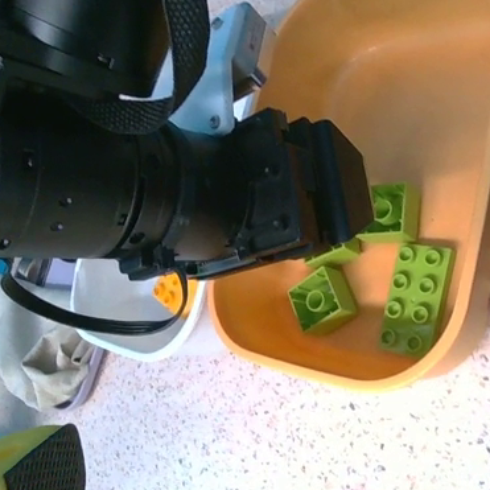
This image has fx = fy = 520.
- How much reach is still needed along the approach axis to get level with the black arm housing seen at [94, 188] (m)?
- 0.086 metres.
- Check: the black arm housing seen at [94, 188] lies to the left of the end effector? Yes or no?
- Yes.
